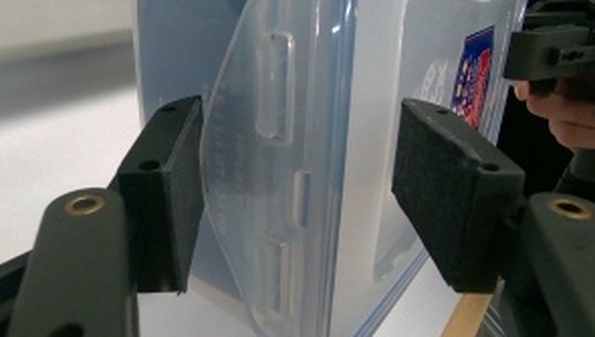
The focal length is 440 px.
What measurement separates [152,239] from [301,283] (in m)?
0.051

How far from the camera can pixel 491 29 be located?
0.702 feet

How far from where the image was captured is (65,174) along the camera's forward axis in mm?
225

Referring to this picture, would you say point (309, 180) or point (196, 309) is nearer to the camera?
point (309, 180)

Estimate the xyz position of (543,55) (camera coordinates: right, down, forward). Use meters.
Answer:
(0.118, -0.055, 0.214)

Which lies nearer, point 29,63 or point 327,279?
point 327,279

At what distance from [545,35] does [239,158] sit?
173mm

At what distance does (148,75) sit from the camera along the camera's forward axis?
0.140 metres

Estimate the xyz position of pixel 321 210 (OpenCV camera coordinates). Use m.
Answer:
(0.006, 0.010, 0.107)

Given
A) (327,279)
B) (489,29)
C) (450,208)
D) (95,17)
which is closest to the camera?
(450,208)

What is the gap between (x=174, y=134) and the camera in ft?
0.297

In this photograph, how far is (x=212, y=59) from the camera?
119 millimetres

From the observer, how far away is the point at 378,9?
0.109m

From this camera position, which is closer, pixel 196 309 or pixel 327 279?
pixel 327 279

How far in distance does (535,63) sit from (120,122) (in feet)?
0.752

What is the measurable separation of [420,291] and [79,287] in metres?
0.300

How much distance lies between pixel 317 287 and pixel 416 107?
53mm

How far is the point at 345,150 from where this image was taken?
0.108 metres

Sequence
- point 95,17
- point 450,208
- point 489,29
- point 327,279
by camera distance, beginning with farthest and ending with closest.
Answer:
point 95,17
point 489,29
point 327,279
point 450,208

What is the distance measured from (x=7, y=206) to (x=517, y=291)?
214mm

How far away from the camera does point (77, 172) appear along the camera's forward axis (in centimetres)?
22.9

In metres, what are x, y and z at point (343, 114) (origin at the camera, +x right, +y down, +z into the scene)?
(0.010, -0.013, 0.100)

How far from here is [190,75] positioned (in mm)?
127
